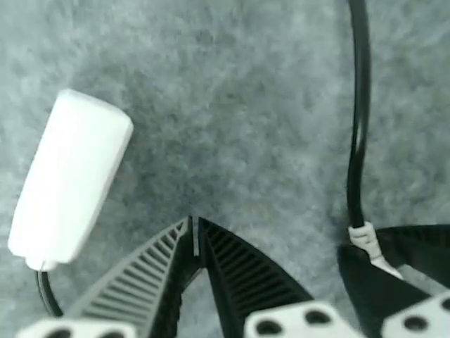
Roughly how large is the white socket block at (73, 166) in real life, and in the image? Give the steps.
True size ≈ 5.9 cm
Endpoints: (33, 268), (100, 100)
Size in the image = √((100 - 33)² + (268 - 100)²) = 181 px
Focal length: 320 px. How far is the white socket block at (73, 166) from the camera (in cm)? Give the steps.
Distance = focal length · true size / size in the image = 320 · 5.9 / 181 = 10.4 cm
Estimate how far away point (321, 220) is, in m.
0.134
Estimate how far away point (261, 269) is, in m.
0.092
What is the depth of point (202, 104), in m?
0.120
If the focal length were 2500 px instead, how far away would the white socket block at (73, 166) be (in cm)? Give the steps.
Distance = focal length · true size / size in the image = 2500 · 5.9 / 181 = 81.5 cm
